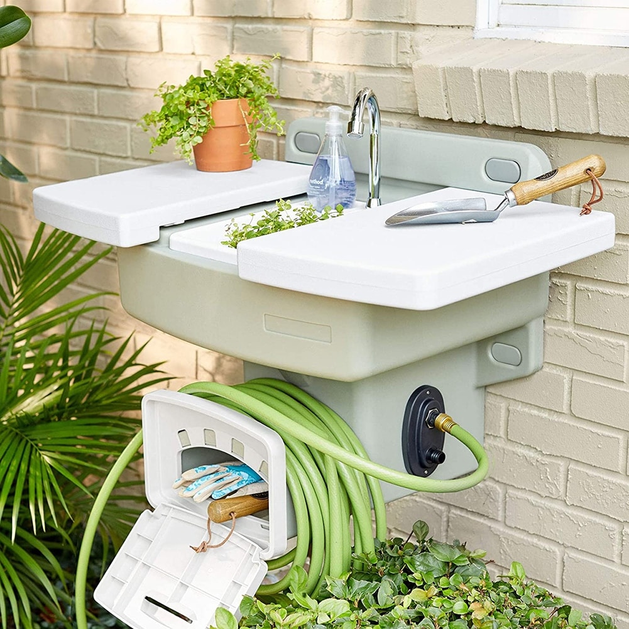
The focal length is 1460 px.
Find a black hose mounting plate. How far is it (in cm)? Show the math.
Location: (421, 432)
Edges: (420, 475), (425, 384)
Apparent size = sqrt((425 - 420)**2 + (475 - 384)**2) = 91 px
Real size ~ 14.3 cm
Distance = focal length * real size / apparent size = 1460 * 14.3 / 91 = 229.4 cm
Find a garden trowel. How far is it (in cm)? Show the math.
Location: (509, 198)
Edges: (387, 224), (604, 168)
Apparent size = sqrt((604 - 387)**2 + (224 - 168)**2) = 224 px
Real size ~ 33.0 cm
Distance = focal length * real size / apparent size = 1460 * 33.0 / 224 = 215.1 cm
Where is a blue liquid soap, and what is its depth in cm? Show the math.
Location: (333, 169)
Edges: (332, 207), (334, 105)
Apparent size = sqrt((334 - 332)**2 + (207 - 105)**2) = 102 px
Real size ~ 16.4 cm
Distance = focal length * real size / apparent size = 1460 * 16.4 / 102 = 234.7 cm
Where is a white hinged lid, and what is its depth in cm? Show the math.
Location: (159, 197)
Edges: (36, 214), (308, 175)
Apparent size = sqrt((308 - 36)**2 + (214 - 175)**2) = 275 px
Real size ~ 43.9 cm
Distance = focal length * real size / apparent size = 1460 * 43.9 / 275 = 233.1 cm
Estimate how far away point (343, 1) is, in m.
2.524
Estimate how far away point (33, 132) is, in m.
3.251
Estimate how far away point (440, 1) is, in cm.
240.7
